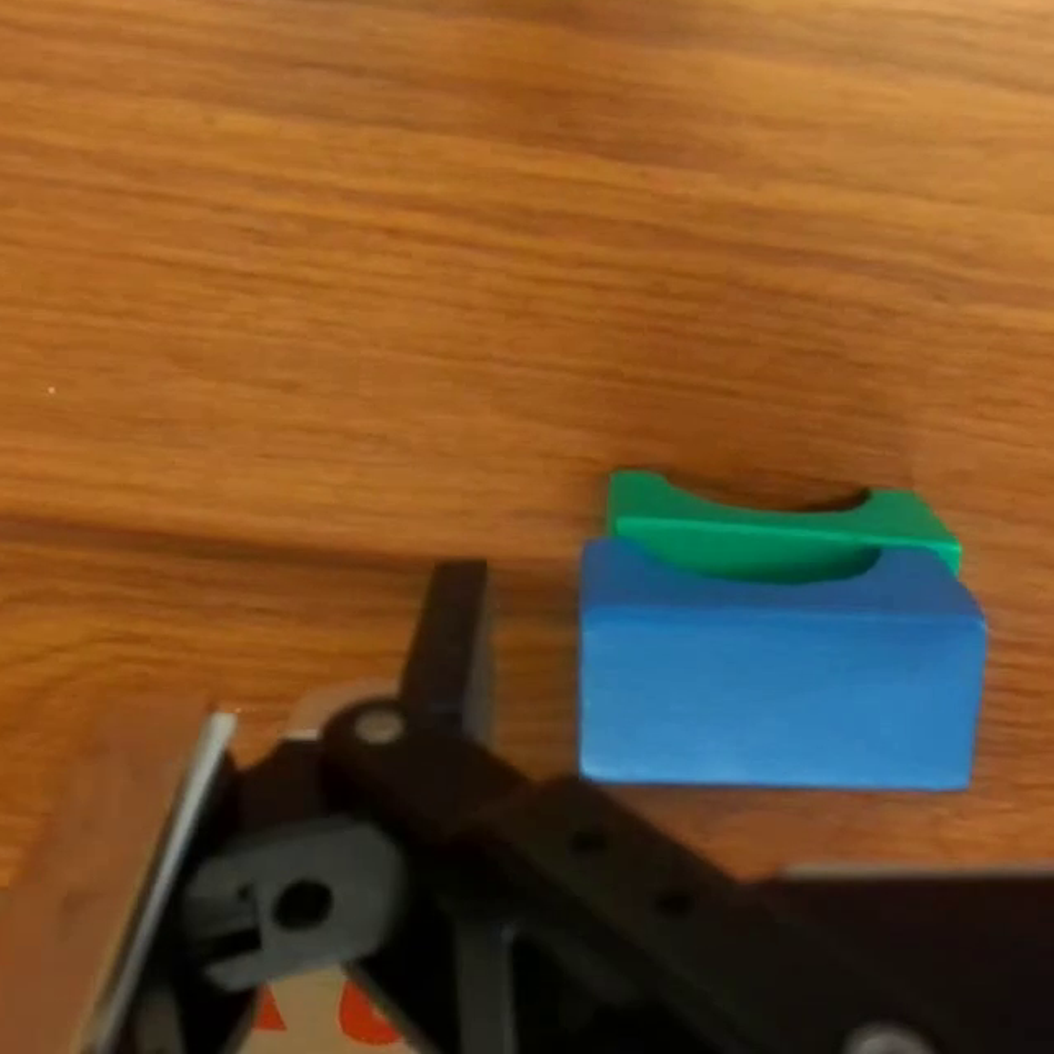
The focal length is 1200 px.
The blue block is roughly 3.4 centimetres across.
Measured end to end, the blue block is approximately 6.5 centimetres.
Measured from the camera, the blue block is 19.5 centimetres away.
